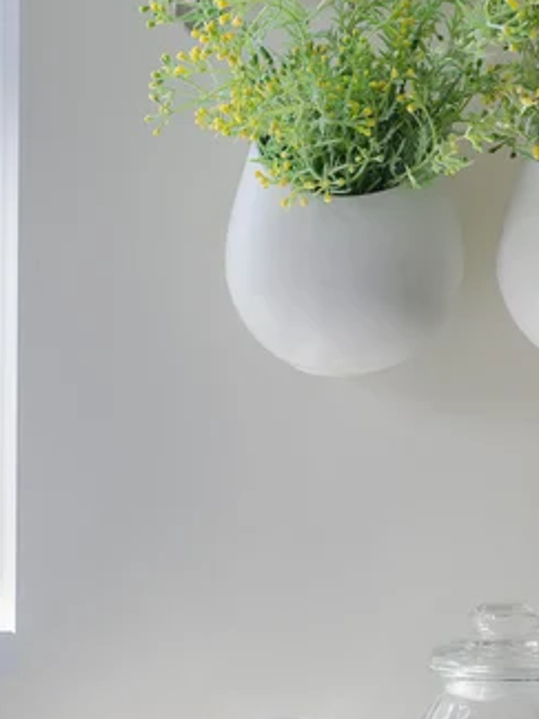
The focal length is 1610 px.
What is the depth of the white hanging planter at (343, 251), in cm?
128.3
